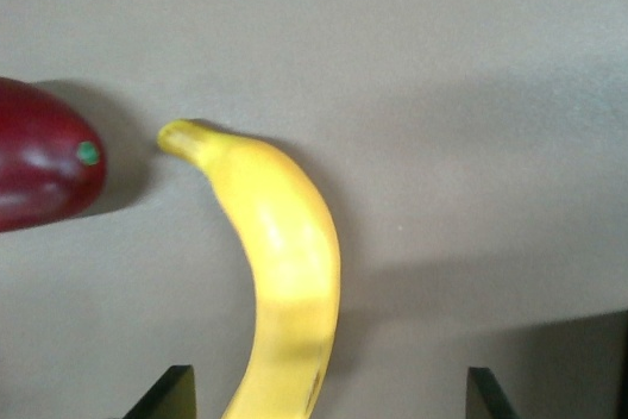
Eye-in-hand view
Lining the jaws up with the banana at pixel [277, 212] requires a translation of 2.2 cm to the left and 6.2 cm up.
For a straight-on approach to the red fruit at pixel [39, 156], shift the end effector 11.0 cm to the left and 8.4 cm up.
The approach-axis offset between the TCP and the banana at pixel [277, 212] is 2.6 cm.
